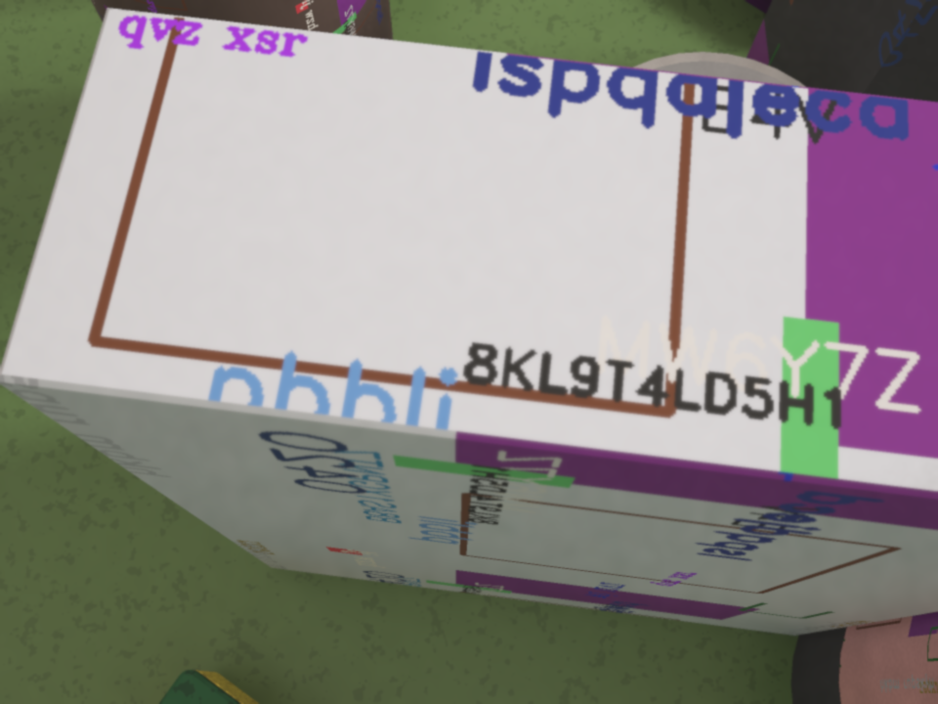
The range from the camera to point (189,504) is 20.1 cm.
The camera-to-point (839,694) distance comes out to 26.0 cm.
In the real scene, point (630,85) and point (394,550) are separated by 13.2 cm, point to point.
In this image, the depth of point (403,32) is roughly 37.4 cm.
